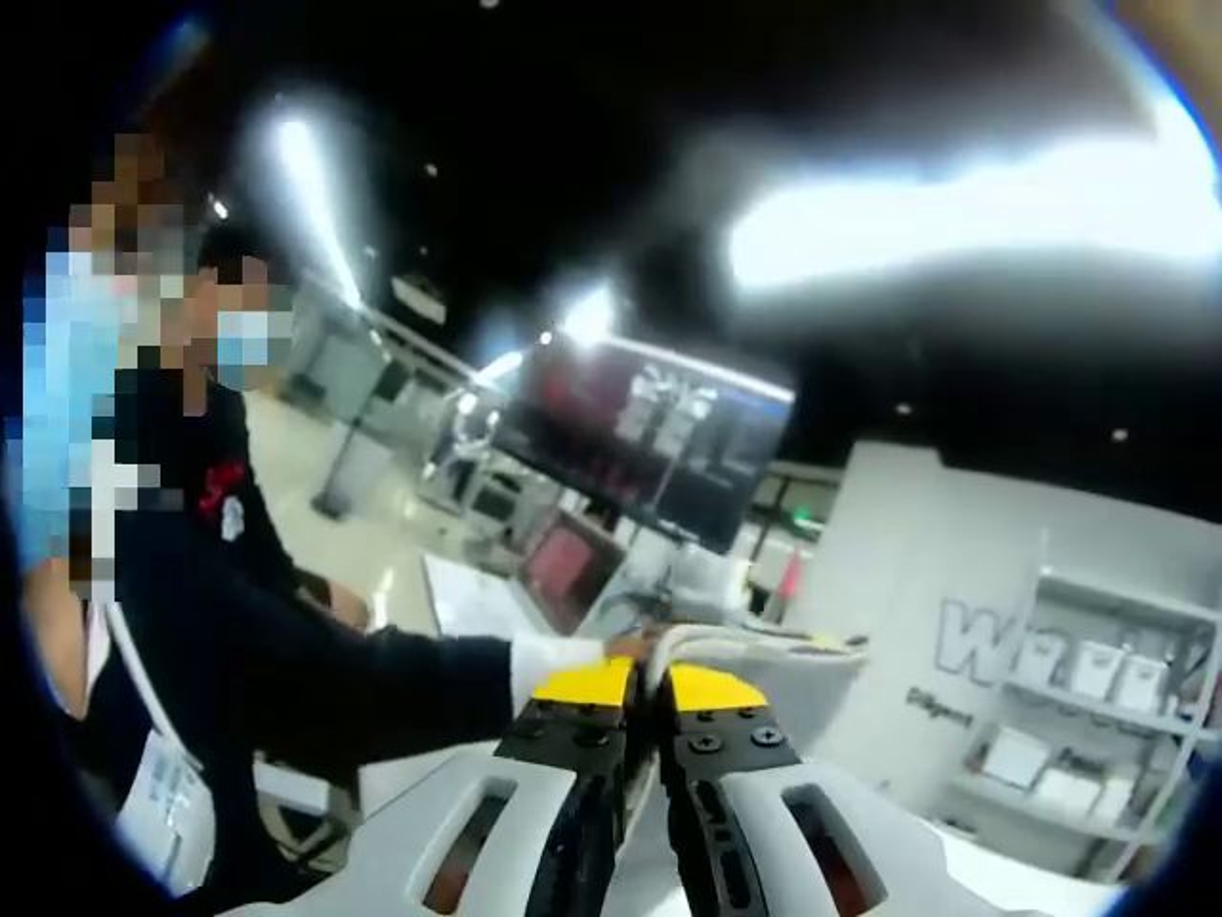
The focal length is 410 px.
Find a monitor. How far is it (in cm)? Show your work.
Location: (575, 558)
Endpoints: (541, 611), (595, 527)
Span in pixels = √((595 - 541)² + (611 - 527)²) = 100 px
Actual span ≈ 21.5 cm
Depth = focal length × actual span / span in pixels = 410 × 21.5 / 100 = 88.2 cm
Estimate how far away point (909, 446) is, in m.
2.624
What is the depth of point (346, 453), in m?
3.074
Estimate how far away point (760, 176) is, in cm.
152.5
